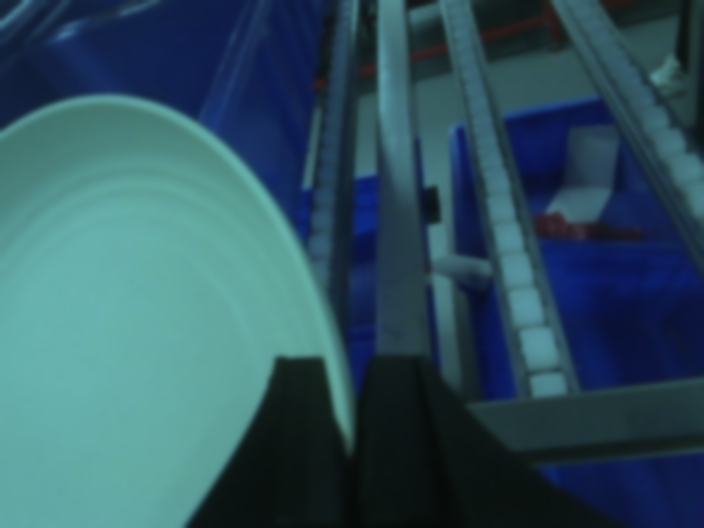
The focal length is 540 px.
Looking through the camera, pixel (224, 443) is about 15 centimeters away.
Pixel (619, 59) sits 57 centimeters from the camera.
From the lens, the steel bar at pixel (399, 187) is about 50 centimeters away.
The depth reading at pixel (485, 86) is 62 centimeters.
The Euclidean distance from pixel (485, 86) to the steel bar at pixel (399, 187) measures 21 centimeters.
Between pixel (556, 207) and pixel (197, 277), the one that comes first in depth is pixel (197, 277).
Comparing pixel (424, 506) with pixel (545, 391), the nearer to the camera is pixel (424, 506).
